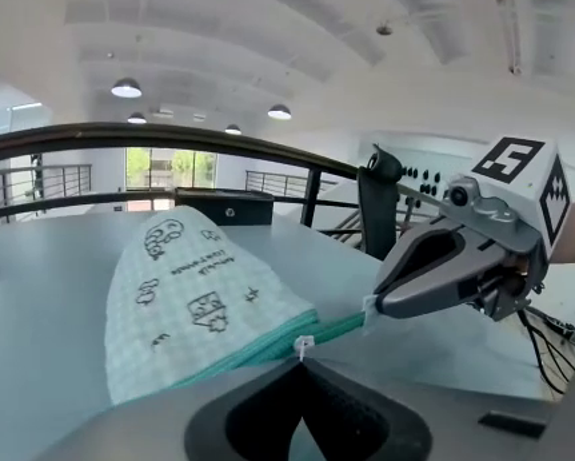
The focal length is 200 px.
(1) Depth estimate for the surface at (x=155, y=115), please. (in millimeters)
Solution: The camera is 4748 mm from the surface at (x=155, y=115).
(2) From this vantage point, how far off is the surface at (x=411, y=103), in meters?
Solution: Approximately 3.132 m.
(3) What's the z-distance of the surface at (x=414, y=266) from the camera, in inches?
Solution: About 6.2 in.
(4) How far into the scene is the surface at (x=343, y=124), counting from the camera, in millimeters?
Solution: Maybe 4377 mm.
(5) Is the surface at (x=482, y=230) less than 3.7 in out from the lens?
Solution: no
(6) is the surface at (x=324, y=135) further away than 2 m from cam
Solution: yes
